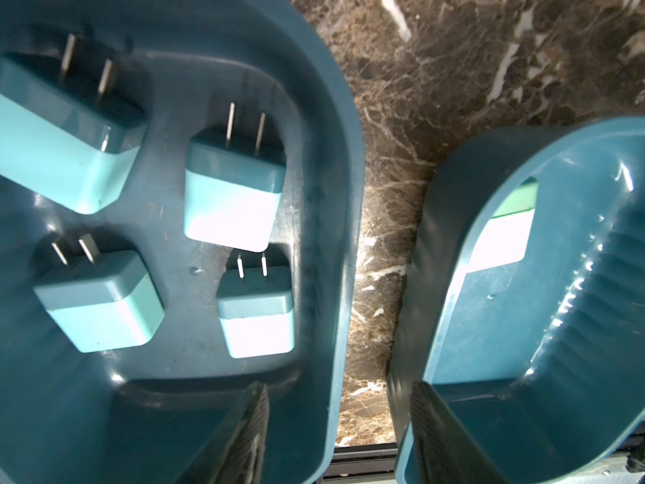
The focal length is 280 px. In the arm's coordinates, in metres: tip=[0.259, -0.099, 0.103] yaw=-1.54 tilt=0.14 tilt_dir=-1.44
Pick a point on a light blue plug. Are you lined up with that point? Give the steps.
Light blue plug: pixel (97, 297)
Going straight down, the gripper lands at: (328, 339)
Error right in the image ≈ -0.110 m
Error up in the image ≈ 0.004 m
Image right, in the arm's axes = (cos(yaw), sin(yaw)) = (cos(-1.54), sin(-1.54)) = (0.031, -1.000)
Image up, in the arm's axes = (-sin(yaw), cos(yaw)) = (1.000, 0.031)
Move = error right × image right + error up × image up = -0.110 × (0.031, -1.000) + 0.004 × (1.000, 0.031) = (0.001, 0.110) m
New position = tip + move = (0.259, -0.099) + (0.001, 0.110) = (0.260, 0.011) m
Length of the move = √(0.001² + 0.110²) = 0.110 m
Lined up (within 0.02 m)? 0.110 ≥ 0.02, so no
